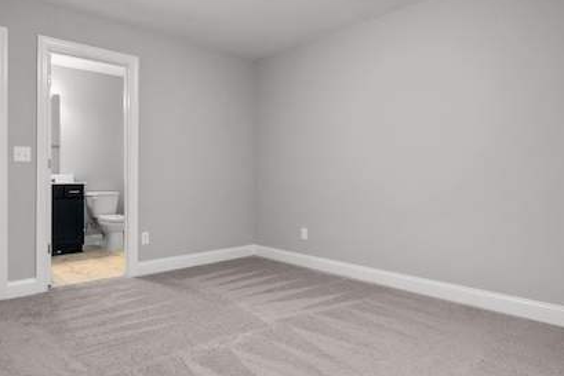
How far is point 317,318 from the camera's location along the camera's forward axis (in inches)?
113

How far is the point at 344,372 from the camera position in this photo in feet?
6.87

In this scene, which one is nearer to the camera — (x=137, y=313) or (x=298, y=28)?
(x=137, y=313)

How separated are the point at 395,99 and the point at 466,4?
0.89 metres

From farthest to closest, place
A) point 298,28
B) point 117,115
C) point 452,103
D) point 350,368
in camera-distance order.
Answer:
point 117,115, point 298,28, point 452,103, point 350,368

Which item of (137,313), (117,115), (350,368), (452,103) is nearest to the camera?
(350,368)

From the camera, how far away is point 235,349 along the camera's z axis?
7.56 ft

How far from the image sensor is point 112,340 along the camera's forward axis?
2354mm

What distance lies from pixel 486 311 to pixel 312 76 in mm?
2704

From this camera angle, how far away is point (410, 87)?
361 centimetres

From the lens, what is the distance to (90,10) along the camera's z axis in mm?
3398

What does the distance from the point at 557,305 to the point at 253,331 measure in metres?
2.04

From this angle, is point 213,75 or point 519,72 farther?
point 213,75

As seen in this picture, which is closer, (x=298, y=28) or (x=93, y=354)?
(x=93, y=354)

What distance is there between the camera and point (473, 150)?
10.7 feet

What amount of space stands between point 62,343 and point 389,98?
3195mm

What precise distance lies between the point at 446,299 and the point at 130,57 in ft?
11.7

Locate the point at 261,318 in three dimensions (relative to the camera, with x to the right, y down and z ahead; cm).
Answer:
(-16, 90, 281)

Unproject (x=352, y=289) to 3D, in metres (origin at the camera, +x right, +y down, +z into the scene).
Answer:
(0.59, 0.88, 3.62)

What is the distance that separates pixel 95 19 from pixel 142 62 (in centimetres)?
57

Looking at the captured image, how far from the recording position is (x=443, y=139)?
3435 millimetres

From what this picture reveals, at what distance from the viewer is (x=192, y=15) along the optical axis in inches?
143

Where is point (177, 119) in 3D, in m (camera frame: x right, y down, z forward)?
(-1.14, -0.75, 4.24)
